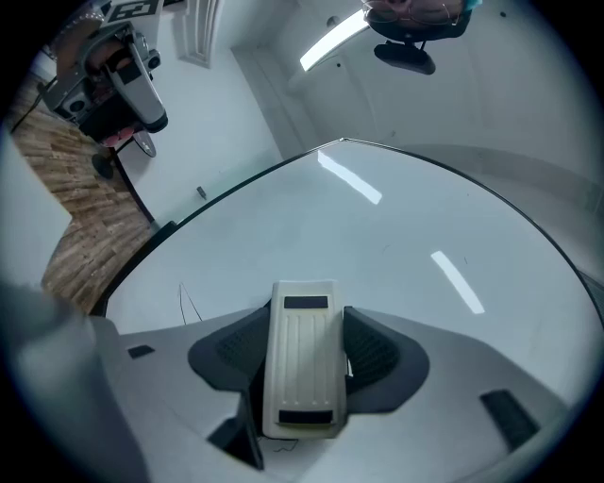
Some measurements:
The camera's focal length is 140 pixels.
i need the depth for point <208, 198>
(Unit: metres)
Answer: about 1.9 meters
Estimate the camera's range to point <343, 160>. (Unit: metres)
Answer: about 0.3 meters
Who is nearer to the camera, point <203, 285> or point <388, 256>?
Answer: point <388, 256>
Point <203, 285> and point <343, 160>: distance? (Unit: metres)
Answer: about 0.4 meters
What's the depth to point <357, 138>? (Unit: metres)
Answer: about 1.9 meters
